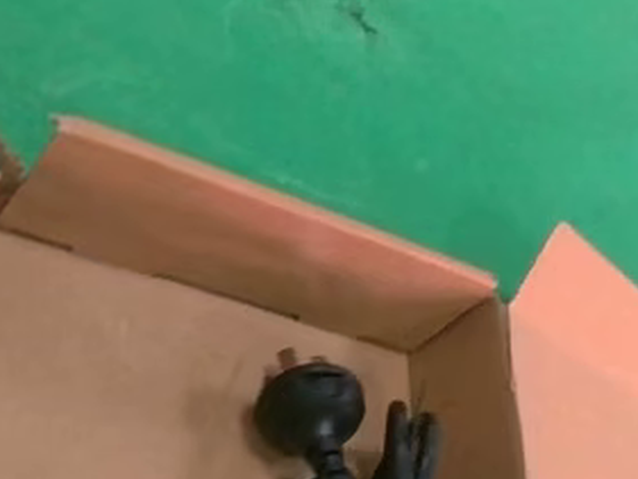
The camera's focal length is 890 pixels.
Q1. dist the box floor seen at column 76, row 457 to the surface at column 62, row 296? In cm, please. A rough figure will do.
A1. 5 centimetres.

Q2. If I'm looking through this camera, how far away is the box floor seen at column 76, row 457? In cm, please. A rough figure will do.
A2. 27 centimetres.

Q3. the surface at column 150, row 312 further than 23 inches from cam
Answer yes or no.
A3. No.

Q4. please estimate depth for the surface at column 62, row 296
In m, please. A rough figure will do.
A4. 0.29 metres.

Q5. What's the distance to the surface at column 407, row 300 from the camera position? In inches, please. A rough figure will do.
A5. 13 inches.

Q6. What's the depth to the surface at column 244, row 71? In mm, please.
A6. 388 millimetres.

